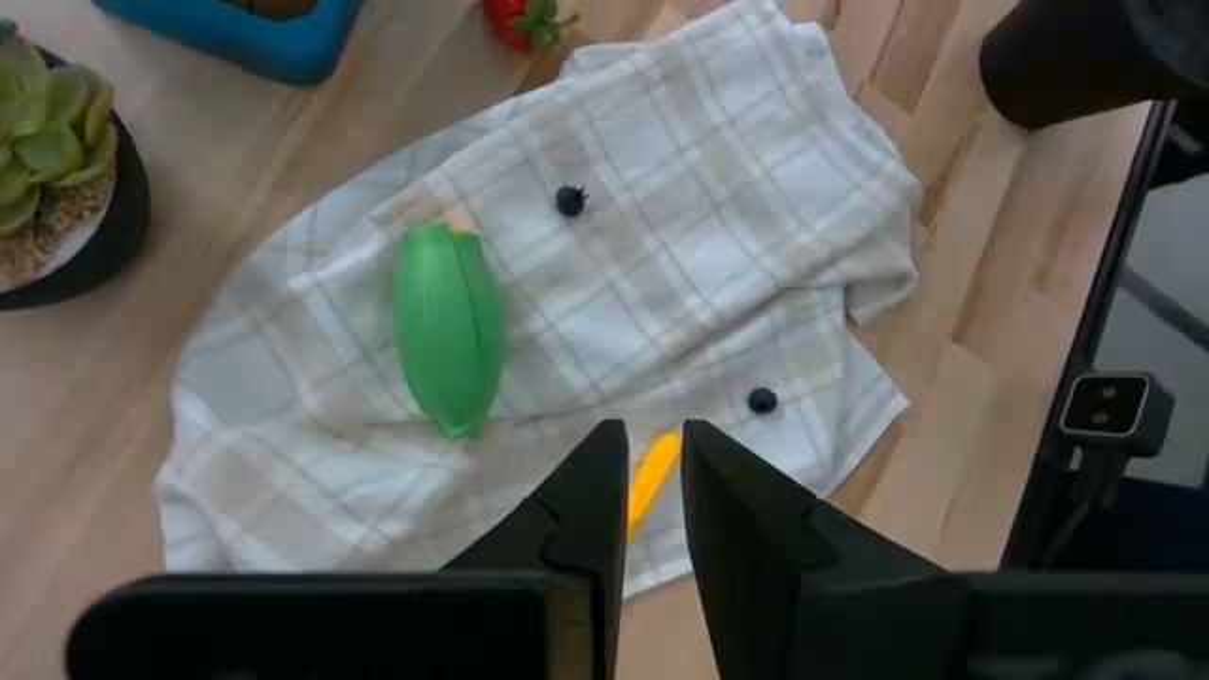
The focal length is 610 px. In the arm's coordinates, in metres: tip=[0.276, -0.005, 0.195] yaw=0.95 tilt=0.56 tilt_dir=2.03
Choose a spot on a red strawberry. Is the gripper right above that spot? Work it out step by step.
Red strawberry: at (531, 29)
Where the gripper would land: (516, 439)
Error right in the image ≈ 0.003 m
Error up in the image ≈ 0.211 m
Image right, in the arm's axes = (cos(yaw), sin(yaw)) = (cos(0.95), sin(0.95)) = (0.582, 0.813)
Image up, in the arm's axes = (-sin(yaw), cos(yaw)) = (-0.813, 0.582)
Move = error right · image right + error up · image up = 0.003 · (0.582, 0.813) + 0.211 · (-0.813, 0.582) = (-0.170, 0.125) m
Goal = tip + move = (0.276, -0.005) + (-0.170, 0.125) = (0.106, 0.120) m
Length of the move = √((-0.170)² + 0.125²) = 0.211 m
Lined up (within 0.02 m)? 0.211 ≥ 0.02, so no
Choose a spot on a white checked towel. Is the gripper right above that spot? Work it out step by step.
White checked towel: at (682, 293)
Where the gripper would land: (516, 439)
Error right in the image ≈ 0.085 m
Error up in the image ≈ 0.075 m
Image right, in the arm's axes = (cos(yaw), sin(yaw)) = (cos(0.95), sin(0.95)) = (0.582, 0.813)
Image up, in the arm's axes = (-sin(yaw), cos(yaw)) = (-0.813, 0.582)
Move = error right · image right + error up · image up = 0.085 · (0.582, 0.813) + 0.075 · (-0.813, 0.582) = (-0.012, 0.113) m
Goal = tip + move = (0.276, -0.005) + (-0.012, 0.113) = (0.264, 0.108) m
Length of the move = √((-0.012)² + 0.113²) = 0.114 m
Lined up (within 0.02 m)? 0.114 ≥ 0.02, so no
